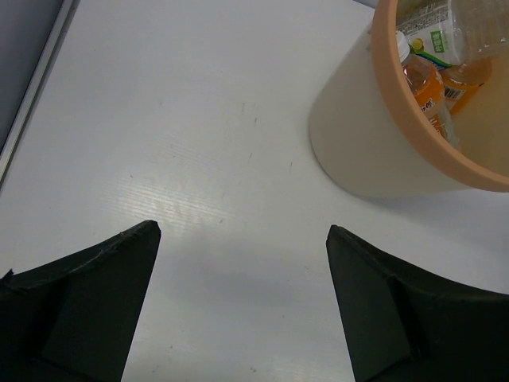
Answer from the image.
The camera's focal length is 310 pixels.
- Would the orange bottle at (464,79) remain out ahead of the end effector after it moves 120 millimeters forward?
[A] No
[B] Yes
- [B]
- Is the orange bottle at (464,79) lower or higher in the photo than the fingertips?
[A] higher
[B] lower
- [A]
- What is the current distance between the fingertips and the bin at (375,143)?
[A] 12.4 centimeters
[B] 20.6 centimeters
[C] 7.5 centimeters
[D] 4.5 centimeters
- [B]
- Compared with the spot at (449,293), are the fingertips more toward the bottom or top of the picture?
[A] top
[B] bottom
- [A]
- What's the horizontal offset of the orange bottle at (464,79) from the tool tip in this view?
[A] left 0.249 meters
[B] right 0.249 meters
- [B]
